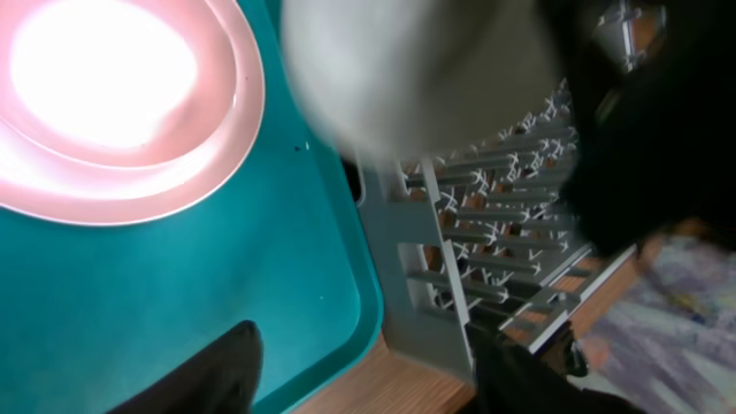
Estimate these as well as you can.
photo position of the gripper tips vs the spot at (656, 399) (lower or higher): higher
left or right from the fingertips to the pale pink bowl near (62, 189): left
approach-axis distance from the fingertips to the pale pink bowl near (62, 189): 12.9 centimeters
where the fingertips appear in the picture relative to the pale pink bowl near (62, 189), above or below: below
